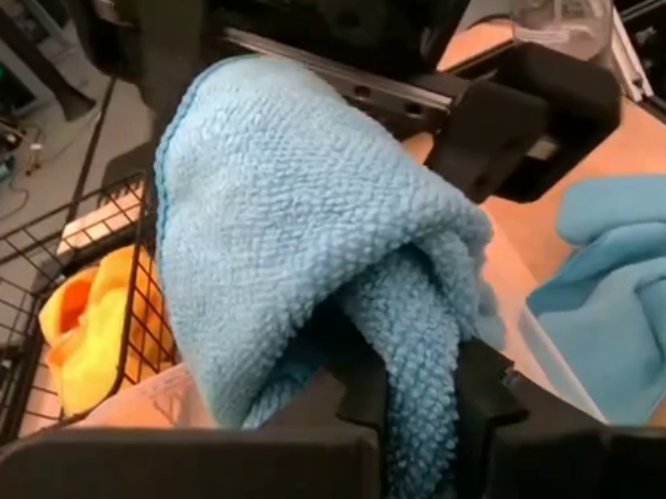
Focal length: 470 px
The blue towel @ (x=417, y=347) and the spot at pixel (x=66, y=321): which is further from the camera? Answer in JSON. Answer: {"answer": "spot at pixel (x=66, y=321)"}
From where this photo was taken, how far away is the spot at pixel (x=627, y=129)? [cm] Answer in JSON. Answer: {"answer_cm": 44.5}
Tell me the distance from the viewpoint to the spot at pixel (x=28, y=182). [cm] Answer in JSON. Answer: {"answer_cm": 334.6}
From where this photo was taken, how far away is the spot at pixel (x=422, y=290)? [cm] Answer in JSON. Answer: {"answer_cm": 7.8}
Is the spot at pixel (x=73, y=254) nearer to the point the photo was taken from than the spot at pixel (x=549, y=153)? Answer in JSON. Answer: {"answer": false}
How far into the scene is the spot at pixel (x=436, y=125), counting from the camera? [cm] Answer in JSON. Answer: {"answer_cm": 17.1}
